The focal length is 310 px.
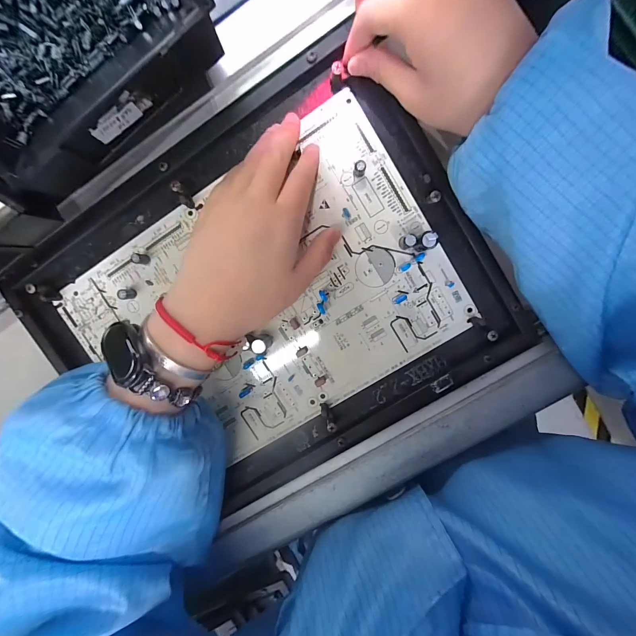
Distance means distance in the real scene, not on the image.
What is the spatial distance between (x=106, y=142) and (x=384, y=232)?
0.190m

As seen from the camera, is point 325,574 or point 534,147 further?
point 325,574

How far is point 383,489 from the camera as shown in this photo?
9.49 inches

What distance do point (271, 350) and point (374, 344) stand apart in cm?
8.3

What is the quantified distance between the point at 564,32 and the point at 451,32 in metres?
0.048

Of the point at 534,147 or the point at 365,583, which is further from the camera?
the point at 365,583

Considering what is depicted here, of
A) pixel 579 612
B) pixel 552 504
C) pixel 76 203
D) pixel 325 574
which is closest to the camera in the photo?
pixel 579 612

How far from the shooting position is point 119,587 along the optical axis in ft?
0.552

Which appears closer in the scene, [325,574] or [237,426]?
[325,574]

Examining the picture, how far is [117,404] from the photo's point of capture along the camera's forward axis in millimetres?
166

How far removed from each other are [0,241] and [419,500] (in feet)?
1.116

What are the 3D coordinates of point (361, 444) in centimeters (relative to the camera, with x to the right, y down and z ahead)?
(3.5, 10.3, 24.7)

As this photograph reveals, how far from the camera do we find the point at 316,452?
25.3 cm

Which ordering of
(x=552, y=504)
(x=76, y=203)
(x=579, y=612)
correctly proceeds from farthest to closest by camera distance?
(x=76, y=203) > (x=552, y=504) > (x=579, y=612)

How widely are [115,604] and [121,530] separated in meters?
0.035

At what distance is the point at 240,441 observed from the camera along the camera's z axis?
0.844ft

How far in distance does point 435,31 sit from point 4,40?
0.269 metres

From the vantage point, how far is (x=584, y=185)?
0.499 feet

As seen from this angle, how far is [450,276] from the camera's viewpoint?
23.3 cm

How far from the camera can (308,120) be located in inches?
8.95

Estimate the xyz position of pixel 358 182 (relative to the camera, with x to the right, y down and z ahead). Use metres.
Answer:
(0.030, -0.101, 0.230)

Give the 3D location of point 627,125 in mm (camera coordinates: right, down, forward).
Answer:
(140, -87, 140)

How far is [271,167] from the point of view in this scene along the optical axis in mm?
196
